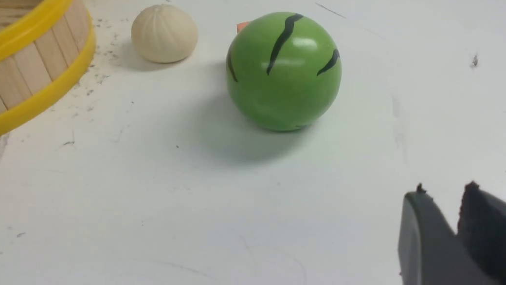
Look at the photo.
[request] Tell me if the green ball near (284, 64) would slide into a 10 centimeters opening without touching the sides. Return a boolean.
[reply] true
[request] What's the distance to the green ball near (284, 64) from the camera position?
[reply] Approximately 25.6 centimeters.
